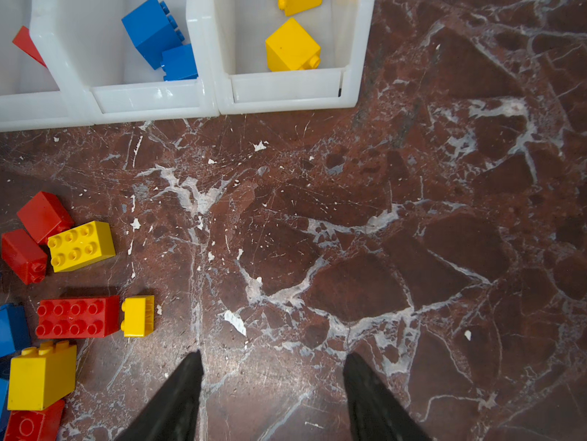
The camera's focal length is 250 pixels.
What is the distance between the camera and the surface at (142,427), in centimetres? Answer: I'd say 5.8 cm.
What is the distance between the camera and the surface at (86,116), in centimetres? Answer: I'd say 20.8 cm.
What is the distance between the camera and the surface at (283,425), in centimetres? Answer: I'd say 21.6 cm.
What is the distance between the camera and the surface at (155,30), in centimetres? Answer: I'd say 21.7 cm.
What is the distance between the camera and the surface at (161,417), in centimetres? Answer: I'd say 6.1 cm.
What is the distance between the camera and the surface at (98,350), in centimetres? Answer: I'd say 22.0 cm.
